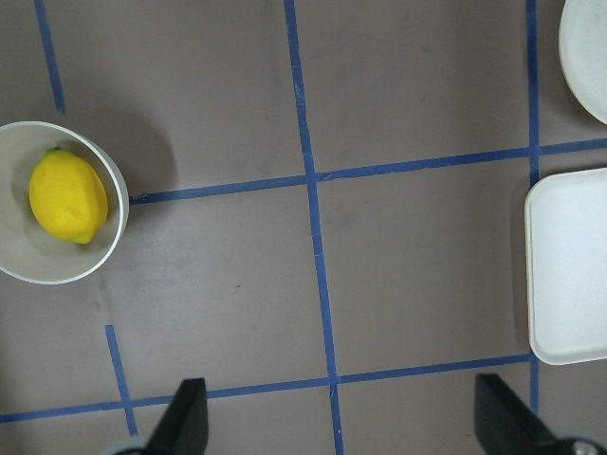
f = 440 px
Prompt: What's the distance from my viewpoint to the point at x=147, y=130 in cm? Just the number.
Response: 45.7

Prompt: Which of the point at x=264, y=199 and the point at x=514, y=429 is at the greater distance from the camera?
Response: point at x=264, y=199

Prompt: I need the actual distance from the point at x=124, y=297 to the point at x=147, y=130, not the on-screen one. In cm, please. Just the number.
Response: 18.9

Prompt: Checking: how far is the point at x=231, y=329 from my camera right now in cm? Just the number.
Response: 50.8

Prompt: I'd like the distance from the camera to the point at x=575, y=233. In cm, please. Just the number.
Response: 48.7

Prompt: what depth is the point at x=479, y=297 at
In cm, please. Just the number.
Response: 50.5

